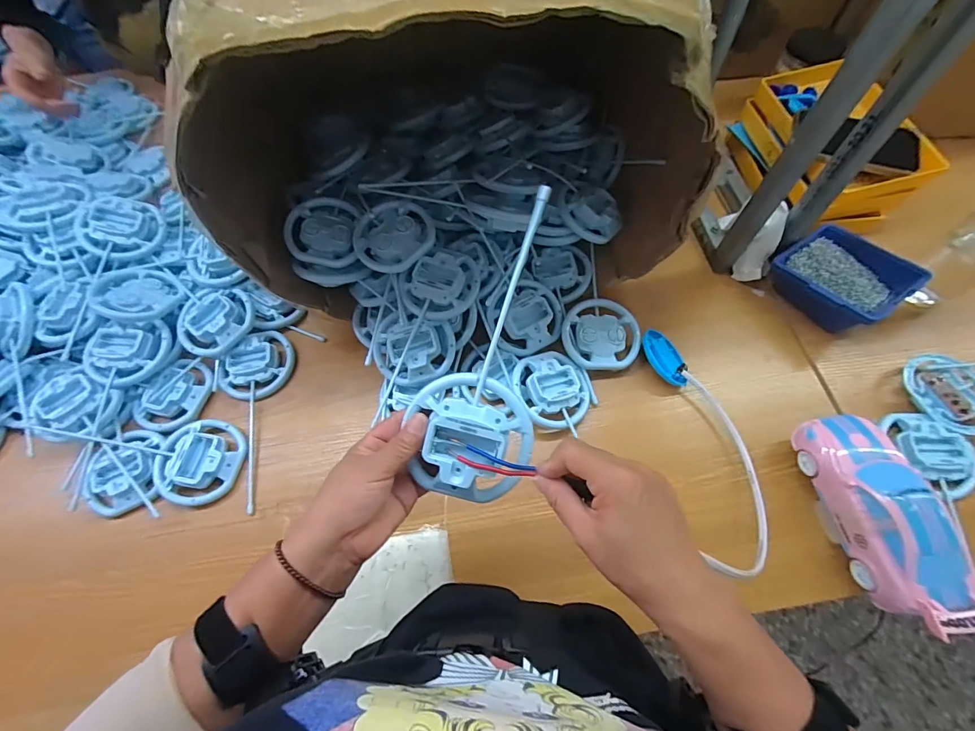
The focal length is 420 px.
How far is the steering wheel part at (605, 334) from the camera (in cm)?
56.6
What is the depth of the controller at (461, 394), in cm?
32.7
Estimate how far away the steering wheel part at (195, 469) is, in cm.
54.2
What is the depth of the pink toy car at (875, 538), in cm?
41.0
